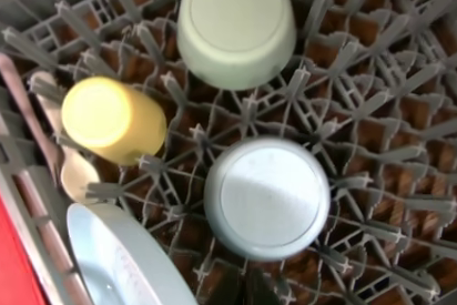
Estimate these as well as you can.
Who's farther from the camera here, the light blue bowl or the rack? The rack
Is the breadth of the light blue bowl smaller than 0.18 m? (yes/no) Yes
